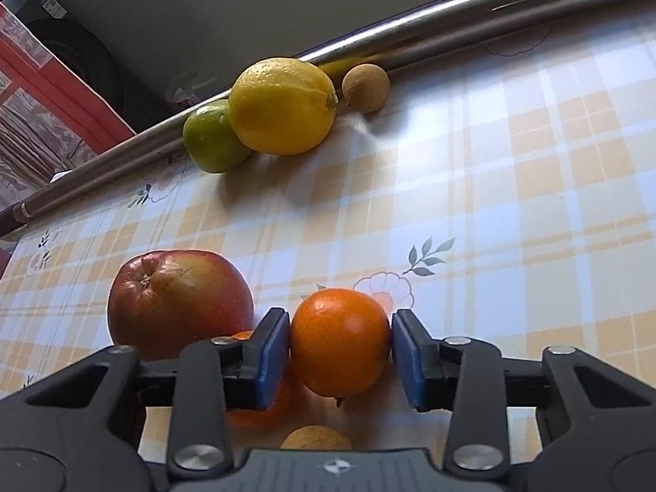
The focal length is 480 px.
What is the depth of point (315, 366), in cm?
13.2
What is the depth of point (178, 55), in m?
1.524
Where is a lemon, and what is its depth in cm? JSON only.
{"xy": [282, 105], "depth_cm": 24.2}
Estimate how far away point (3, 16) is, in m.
0.739
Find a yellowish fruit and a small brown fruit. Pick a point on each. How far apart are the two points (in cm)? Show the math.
Yellowish fruit: pixel (315, 438), depth: about 13.7 cm
Small brown fruit: pixel (366, 88), depth: about 25.0 cm
Gap across the image: about 13.8 cm
Depth gap = 25.0 - 13.7 = 11.3 cm
Distance = sqrt(gap across the image^2 + depth gap^2) = sqrt(13.8^2 + 11.3^2) = 17.8 cm
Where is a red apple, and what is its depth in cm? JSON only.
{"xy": [179, 299], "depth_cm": 18.0}
